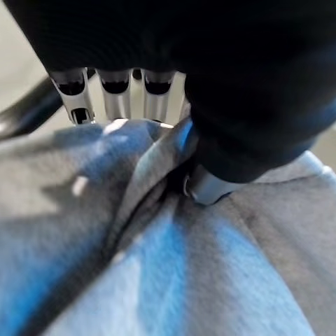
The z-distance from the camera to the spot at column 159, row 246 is 8.9 centimetres.
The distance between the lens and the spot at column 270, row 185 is 10.8 centimetres.
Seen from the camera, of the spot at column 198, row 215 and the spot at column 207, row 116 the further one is the spot at column 198, row 215.
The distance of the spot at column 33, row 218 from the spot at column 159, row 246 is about 5.8 centimetres.
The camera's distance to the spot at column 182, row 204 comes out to 10.6 centimetres.
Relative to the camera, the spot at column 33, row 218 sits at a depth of 9.3 centimetres.
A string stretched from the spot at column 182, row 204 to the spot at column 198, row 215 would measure 0.9 centimetres.
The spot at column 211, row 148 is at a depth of 7.6 centimetres.
